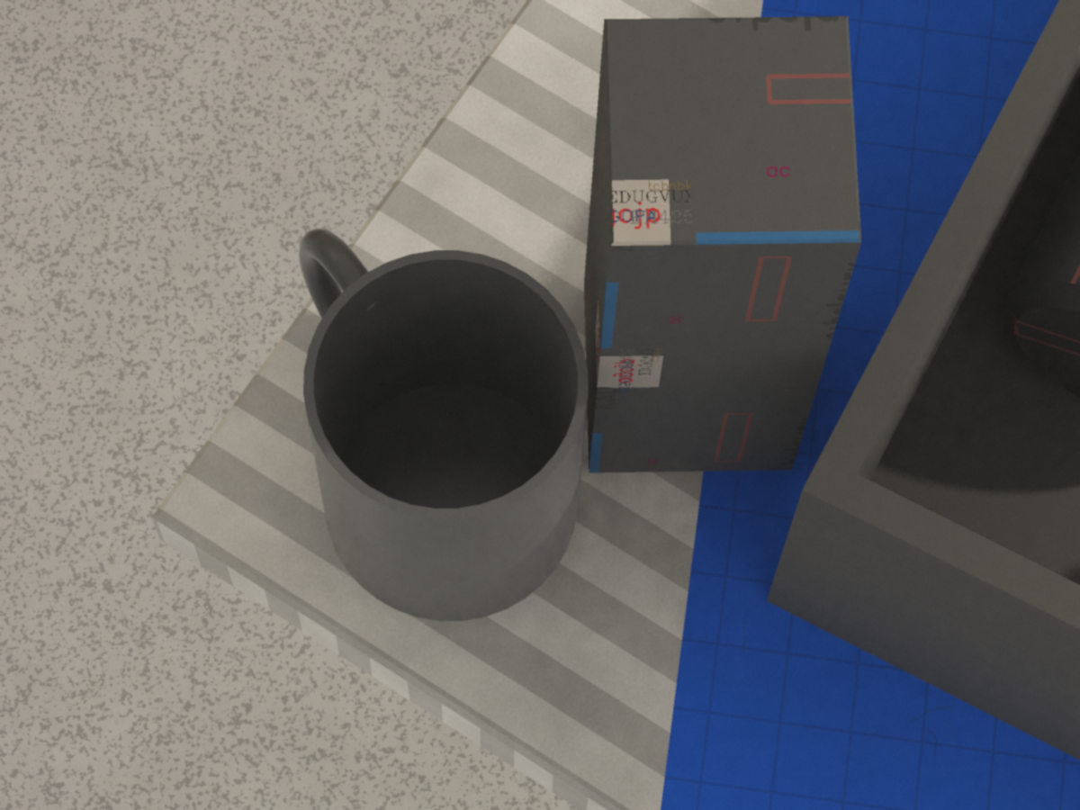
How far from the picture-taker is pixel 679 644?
969mm

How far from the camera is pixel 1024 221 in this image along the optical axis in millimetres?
1016

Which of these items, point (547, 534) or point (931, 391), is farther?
point (931, 391)

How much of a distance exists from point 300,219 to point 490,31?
0.175 m

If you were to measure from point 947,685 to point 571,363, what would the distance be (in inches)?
6.72

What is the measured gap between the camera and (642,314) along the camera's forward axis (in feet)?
2.786

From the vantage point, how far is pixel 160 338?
1.831 meters

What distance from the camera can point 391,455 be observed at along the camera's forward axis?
985 mm

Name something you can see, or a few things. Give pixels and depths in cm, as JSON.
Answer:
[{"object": "mug", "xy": [443, 426], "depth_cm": 98.8}]

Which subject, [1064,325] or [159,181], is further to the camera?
[159,181]

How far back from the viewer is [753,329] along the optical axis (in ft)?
2.830

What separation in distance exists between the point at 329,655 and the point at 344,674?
1.4 cm

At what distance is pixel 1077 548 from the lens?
0.978 meters

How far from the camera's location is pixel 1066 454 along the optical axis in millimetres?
989

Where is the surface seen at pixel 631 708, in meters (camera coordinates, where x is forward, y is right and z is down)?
(0.962, 0.029, 0.097)

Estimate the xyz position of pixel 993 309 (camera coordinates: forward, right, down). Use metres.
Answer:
(1.005, 0.152, -0.032)

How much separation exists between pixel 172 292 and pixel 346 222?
0.116m

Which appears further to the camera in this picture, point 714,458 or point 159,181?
point 159,181
